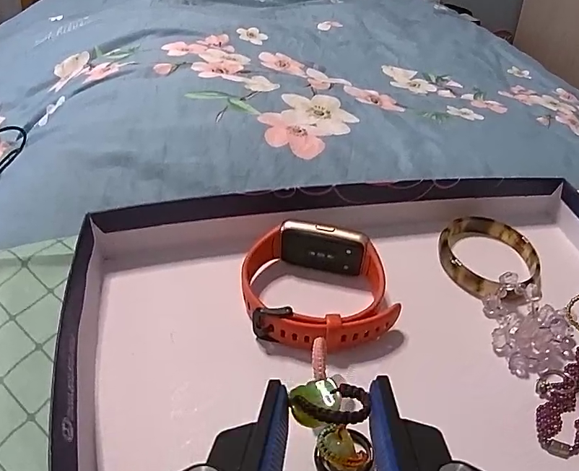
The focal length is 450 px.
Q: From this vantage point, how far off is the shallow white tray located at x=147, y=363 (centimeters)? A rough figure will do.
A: 18
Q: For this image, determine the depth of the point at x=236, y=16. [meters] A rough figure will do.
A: 0.88
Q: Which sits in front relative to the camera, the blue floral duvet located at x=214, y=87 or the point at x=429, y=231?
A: point at x=429, y=231
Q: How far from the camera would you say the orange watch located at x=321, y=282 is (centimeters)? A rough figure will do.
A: 22
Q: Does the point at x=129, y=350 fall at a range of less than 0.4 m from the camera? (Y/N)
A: Y
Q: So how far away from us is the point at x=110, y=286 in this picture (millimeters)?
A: 211
